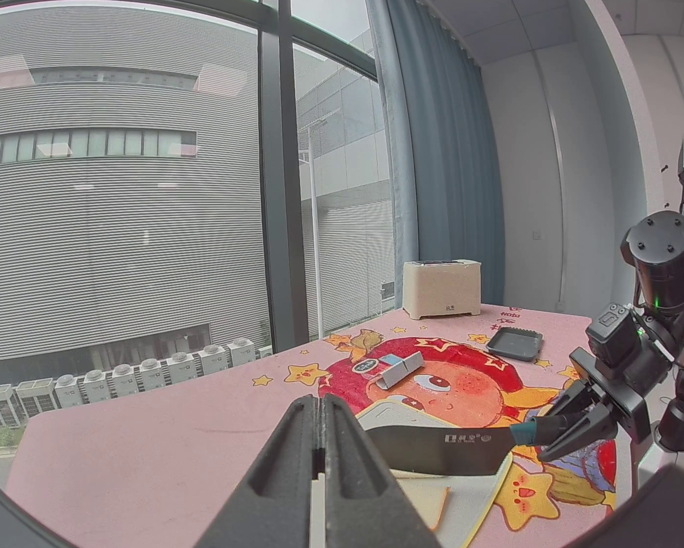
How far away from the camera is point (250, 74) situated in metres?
0.833

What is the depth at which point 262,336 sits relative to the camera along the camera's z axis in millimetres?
981

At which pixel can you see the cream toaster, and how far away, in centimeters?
(440, 287), 73.8 centimeters

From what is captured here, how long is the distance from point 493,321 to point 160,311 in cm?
102.5

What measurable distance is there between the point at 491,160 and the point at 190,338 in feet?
9.169

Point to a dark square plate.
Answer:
[516, 344]

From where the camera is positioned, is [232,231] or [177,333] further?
[232,231]

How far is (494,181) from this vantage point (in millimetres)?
2239

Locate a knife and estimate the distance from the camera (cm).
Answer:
(437, 450), 19.9 cm

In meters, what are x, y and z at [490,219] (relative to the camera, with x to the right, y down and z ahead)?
(1.346, -0.476, 2.139)

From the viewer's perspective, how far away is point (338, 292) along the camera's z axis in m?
1.201

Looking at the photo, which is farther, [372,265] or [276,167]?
[372,265]

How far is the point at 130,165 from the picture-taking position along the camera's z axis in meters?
0.591

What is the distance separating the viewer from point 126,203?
23.59 inches

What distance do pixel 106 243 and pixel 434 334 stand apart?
960 mm

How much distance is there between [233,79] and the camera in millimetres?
789

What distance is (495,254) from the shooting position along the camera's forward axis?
7.445 ft

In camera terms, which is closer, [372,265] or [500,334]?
[500,334]

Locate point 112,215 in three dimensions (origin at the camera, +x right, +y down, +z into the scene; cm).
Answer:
(-68.0, -17.8, 57.5)

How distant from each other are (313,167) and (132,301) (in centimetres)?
87.7
